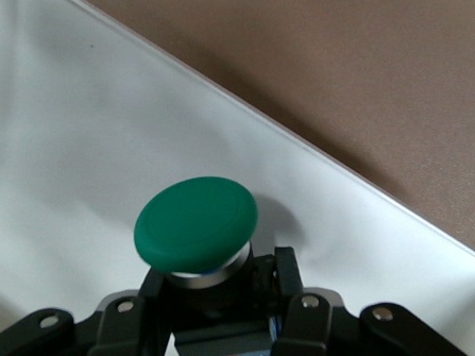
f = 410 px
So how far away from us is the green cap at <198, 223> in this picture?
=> 5.0 in
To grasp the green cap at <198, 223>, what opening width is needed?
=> 1.5 in
